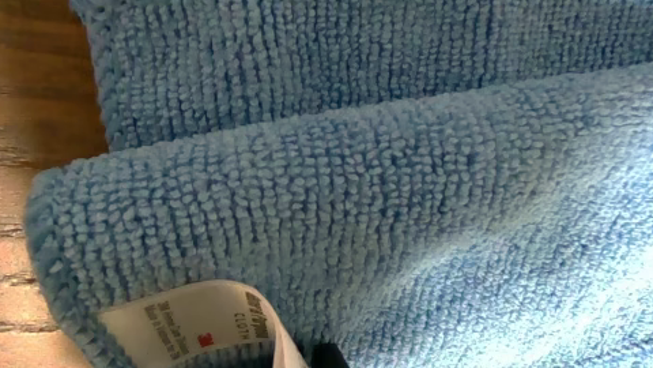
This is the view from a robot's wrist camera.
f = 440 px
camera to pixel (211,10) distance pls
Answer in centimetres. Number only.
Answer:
6.5
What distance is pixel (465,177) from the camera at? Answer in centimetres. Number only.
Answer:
7.1
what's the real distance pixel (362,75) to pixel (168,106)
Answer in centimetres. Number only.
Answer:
3.1
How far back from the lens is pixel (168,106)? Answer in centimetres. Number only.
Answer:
6.7
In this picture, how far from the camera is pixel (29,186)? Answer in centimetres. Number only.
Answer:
6.8
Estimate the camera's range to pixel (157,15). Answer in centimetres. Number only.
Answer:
6.4
